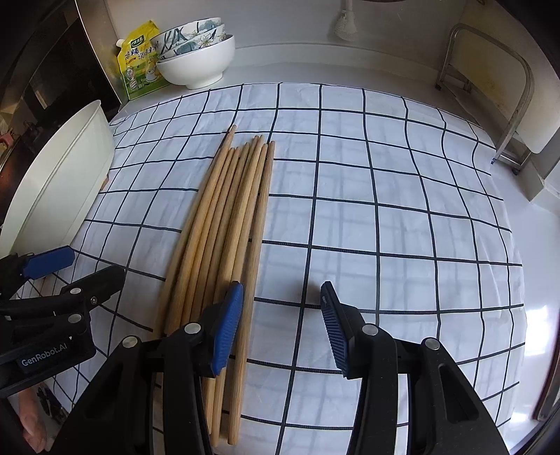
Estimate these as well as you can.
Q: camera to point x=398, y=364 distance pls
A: 6 centimetres
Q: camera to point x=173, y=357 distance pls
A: 6 centimetres
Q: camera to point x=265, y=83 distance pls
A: 20 centimetres
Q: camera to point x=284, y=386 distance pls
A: 10 centimetres
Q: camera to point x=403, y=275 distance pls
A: 13 centimetres
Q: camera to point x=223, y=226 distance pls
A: 15 centimetres
